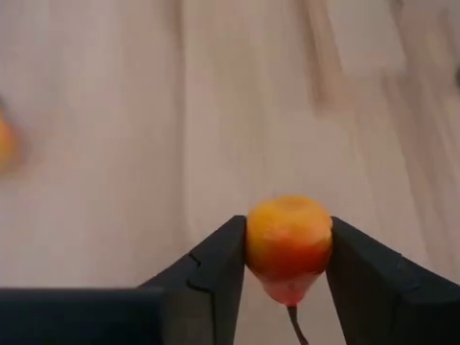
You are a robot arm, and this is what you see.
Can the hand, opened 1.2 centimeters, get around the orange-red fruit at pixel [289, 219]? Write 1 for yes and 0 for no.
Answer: 0
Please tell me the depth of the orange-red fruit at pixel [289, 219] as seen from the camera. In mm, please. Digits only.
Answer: 87
